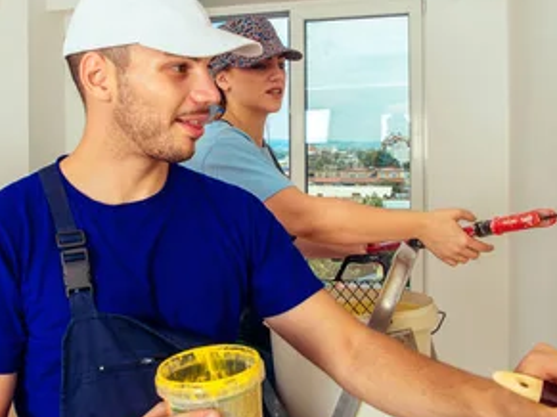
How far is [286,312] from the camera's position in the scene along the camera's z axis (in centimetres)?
107

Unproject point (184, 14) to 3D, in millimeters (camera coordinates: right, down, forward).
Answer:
(-135, -280, 914)

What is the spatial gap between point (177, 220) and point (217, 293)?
126 mm

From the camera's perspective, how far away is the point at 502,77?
9.89 feet

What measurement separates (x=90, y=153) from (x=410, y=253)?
0.69 metres

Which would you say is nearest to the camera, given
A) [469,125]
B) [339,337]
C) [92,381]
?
[92,381]

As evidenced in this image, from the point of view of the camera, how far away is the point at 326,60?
3.43 meters

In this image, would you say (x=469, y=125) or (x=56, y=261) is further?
(x=469, y=125)

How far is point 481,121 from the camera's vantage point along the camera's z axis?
306cm

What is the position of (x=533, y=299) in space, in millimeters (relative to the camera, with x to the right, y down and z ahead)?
(847, 299, 2235)

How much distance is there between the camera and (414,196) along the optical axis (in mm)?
3339

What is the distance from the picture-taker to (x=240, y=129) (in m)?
1.59

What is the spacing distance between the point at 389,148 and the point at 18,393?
2742 mm

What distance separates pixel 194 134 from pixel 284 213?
533 mm

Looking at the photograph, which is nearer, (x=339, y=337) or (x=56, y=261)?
(x=56, y=261)

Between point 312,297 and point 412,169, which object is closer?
point 312,297

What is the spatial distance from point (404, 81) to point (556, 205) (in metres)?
1.77

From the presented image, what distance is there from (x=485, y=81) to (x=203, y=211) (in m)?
2.36

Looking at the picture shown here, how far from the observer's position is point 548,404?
0.85 m

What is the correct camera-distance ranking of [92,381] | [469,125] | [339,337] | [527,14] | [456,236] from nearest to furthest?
[92,381] < [339,337] < [456,236] < [527,14] < [469,125]

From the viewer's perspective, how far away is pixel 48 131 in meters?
3.51

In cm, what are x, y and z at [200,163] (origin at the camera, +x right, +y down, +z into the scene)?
(-18, -10, 149)

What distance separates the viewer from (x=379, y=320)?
1278mm
